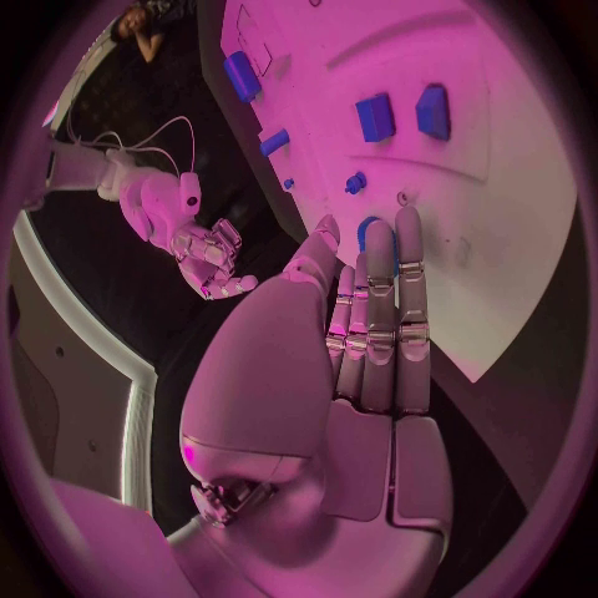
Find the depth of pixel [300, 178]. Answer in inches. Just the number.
9.3
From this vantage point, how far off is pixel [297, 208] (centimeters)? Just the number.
37.5
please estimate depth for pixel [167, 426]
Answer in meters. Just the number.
0.849
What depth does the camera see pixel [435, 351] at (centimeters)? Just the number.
17.3
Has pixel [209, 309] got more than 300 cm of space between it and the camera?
no
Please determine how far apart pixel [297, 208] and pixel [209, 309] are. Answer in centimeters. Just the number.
109.9
